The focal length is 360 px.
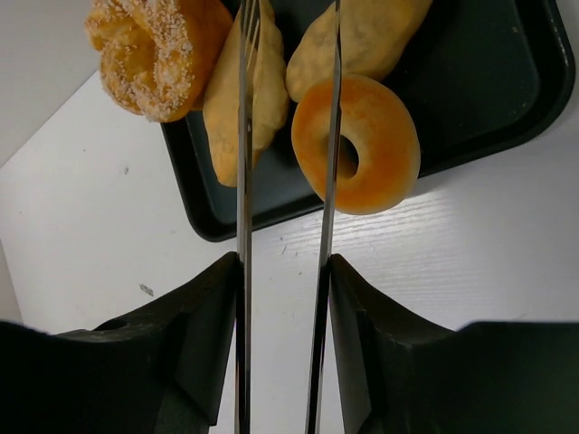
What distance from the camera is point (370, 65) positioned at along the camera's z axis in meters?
0.23

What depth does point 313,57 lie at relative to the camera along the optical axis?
253 millimetres

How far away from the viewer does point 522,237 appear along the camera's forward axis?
0.759ft

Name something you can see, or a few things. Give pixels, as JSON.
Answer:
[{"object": "sugared bun", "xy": [155, 54]}, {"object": "ring", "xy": [389, 136]}]

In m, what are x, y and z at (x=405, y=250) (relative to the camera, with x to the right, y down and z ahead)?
(0.085, 0.029, 0.278)

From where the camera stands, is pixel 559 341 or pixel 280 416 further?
pixel 280 416

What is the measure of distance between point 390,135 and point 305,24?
0.484 ft

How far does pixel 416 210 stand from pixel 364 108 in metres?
0.10

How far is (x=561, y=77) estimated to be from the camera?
0.20 metres

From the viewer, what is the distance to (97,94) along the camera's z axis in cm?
49.3

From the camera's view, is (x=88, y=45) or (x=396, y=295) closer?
(x=396, y=295)

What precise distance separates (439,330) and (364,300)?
2.2 cm

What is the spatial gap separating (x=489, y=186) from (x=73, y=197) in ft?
1.98

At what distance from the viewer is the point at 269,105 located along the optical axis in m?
0.28

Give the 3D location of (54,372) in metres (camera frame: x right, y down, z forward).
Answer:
(-0.029, 0.019, 0.043)

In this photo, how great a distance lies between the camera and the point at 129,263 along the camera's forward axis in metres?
0.51

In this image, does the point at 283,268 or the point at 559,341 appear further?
the point at 283,268

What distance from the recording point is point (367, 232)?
0.29m
